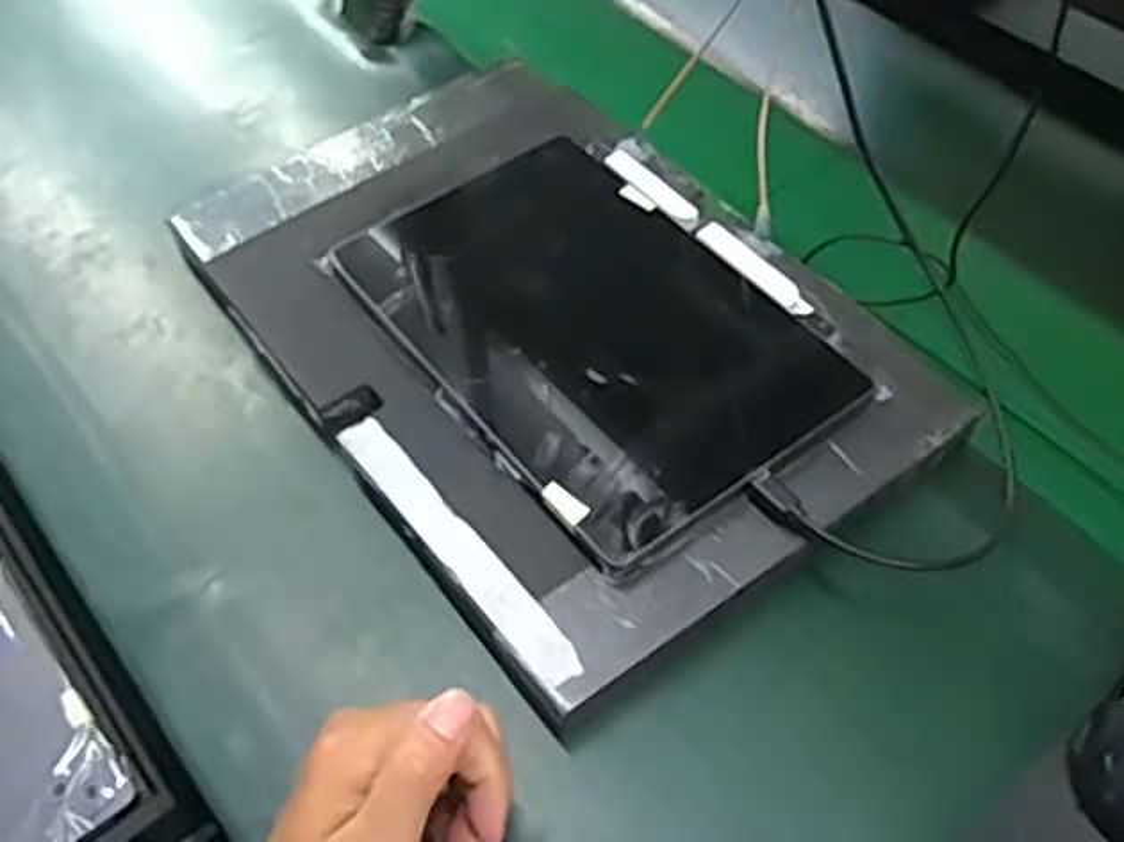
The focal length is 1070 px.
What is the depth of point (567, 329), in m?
0.551
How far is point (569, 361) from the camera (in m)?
0.564
